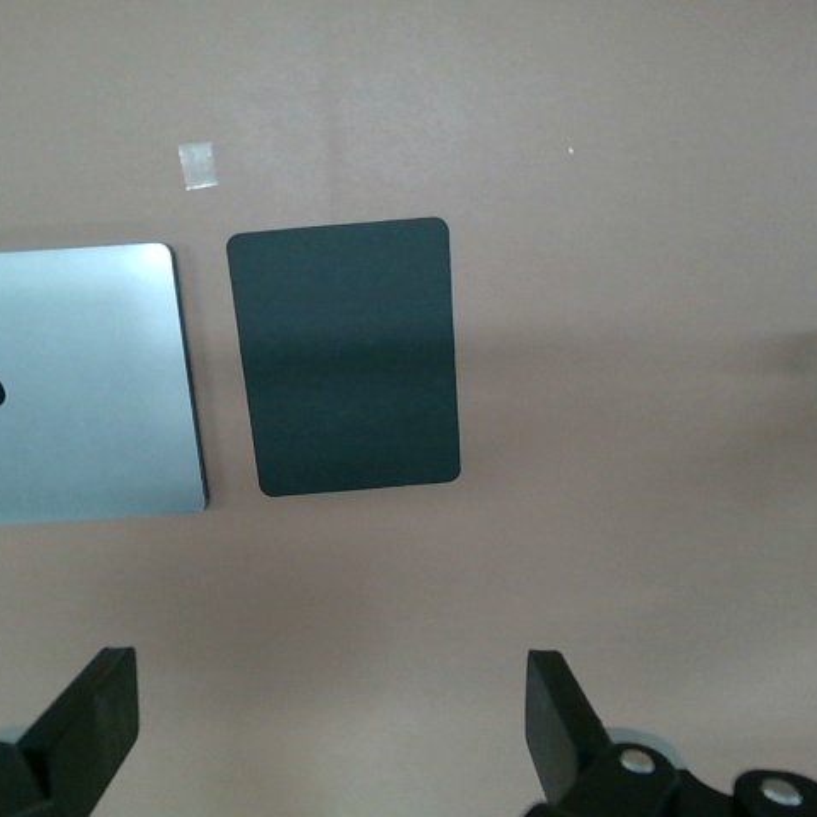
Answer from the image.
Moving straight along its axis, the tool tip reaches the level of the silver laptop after 34 cm.
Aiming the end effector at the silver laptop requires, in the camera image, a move up.
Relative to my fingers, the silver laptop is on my left.
